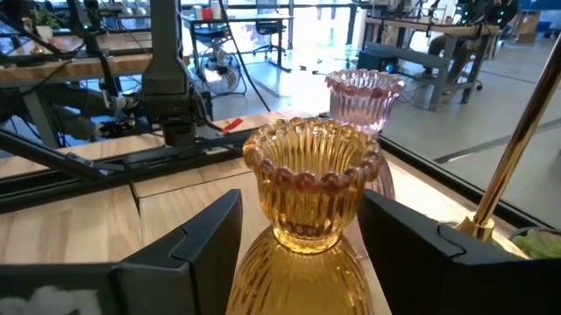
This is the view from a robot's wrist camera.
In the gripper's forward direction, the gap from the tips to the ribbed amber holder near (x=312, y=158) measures 0.007 meters.
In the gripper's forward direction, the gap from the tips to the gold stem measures 0.014 meters.
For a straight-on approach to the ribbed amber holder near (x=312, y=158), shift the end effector 0.002 meters to the right and 0.016 meters up.
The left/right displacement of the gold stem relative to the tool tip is 0.091 meters to the right.
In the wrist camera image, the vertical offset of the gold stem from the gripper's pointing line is 0.042 meters up.
